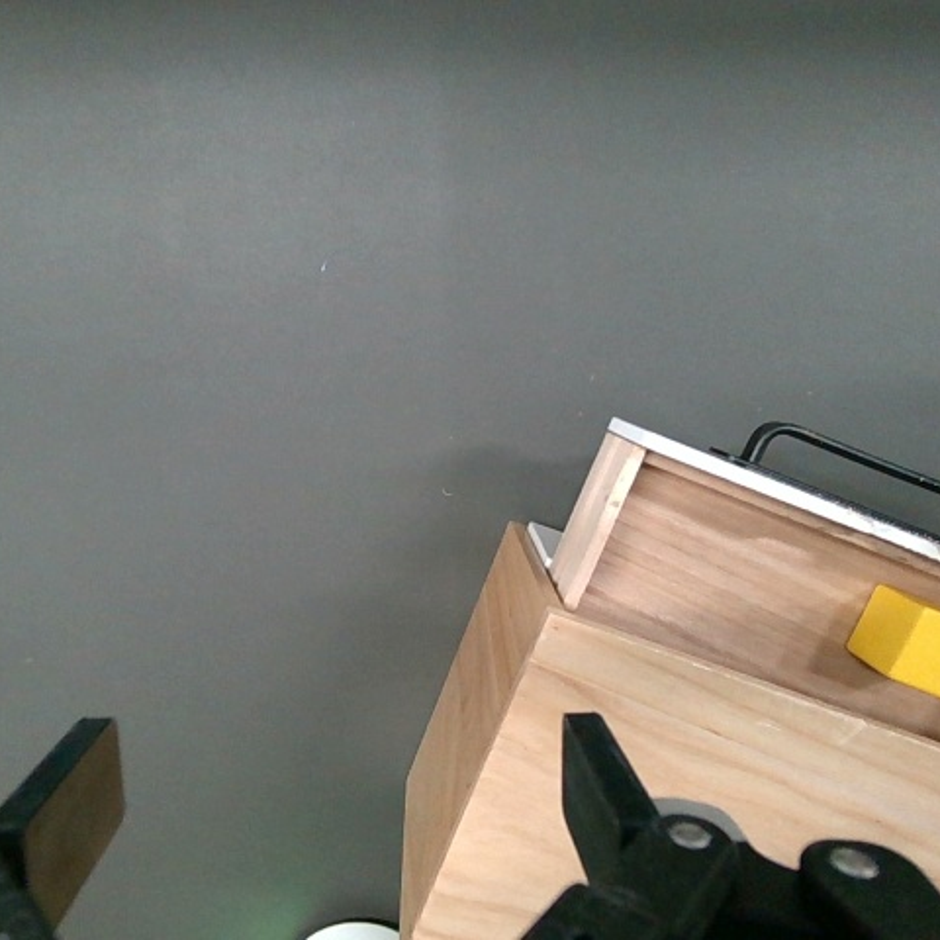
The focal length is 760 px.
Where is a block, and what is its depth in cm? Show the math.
Pixel: (923, 643)
Opposite edges: (903, 683), (937, 608)
Apparent size = √((937 − 903)² + (683 − 608)²) = 82 px
Real size ≈ 5.0 cm
Depth = focal length × real size ÷ apparent size = 760 × 5.0 ÷ 82 = 46.3 cm
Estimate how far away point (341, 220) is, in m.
0.58
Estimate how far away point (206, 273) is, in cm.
59.6
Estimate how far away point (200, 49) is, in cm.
56.2
